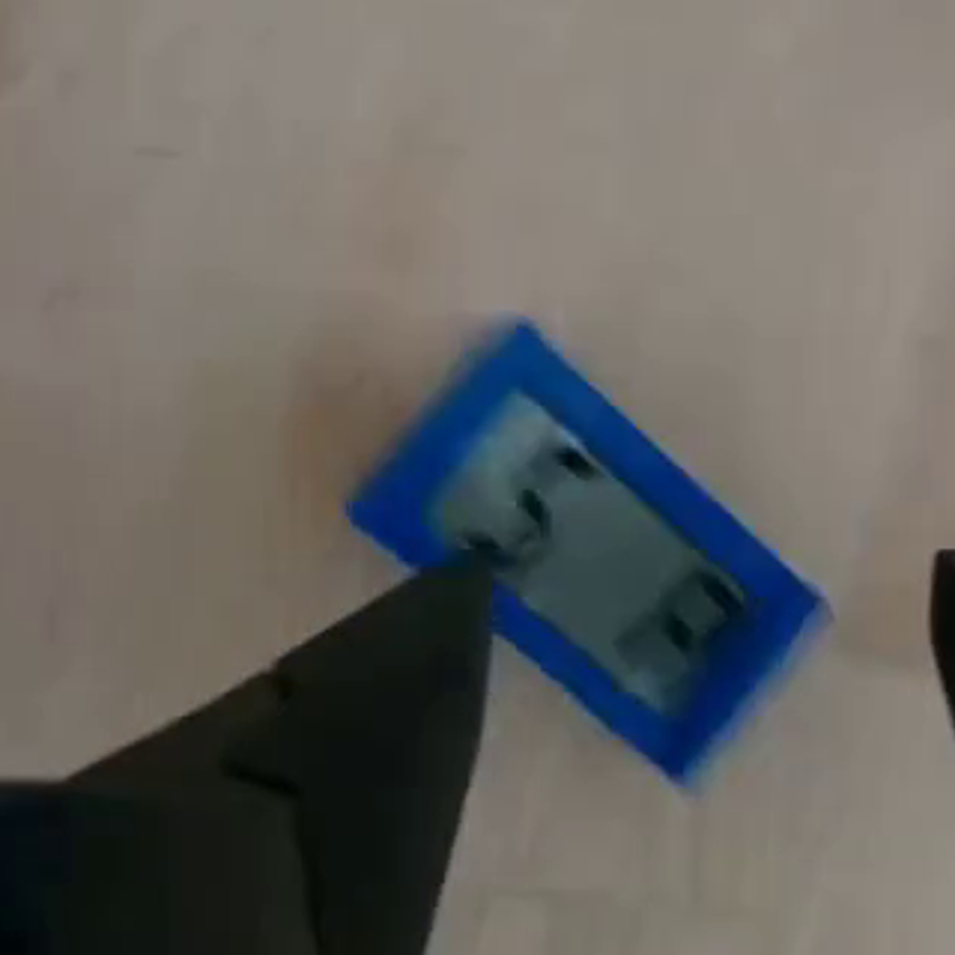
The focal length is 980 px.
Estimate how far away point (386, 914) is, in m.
0.074
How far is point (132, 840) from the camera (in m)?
0.043
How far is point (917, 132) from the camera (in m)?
0.163
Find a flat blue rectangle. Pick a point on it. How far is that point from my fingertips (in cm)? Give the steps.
Where the fingertips would meet: at (708, 591), depth: about 10.9 cm
Flat blue rectangle: at (586, 550), depth: about 13.5 cm
Forward = object depth - fingertip depth = 13.5 - 10.9 = 2.6 cm
Right of the fingertips: about -1.4 cm
Down from the fingertips: about -0.1 cm
Total distance = sqrt(forward^2 + right^2 + down^2) = sqrt(2.6^2 + (-1.4)^2 + (-0.1)^2) = 3.0 cm
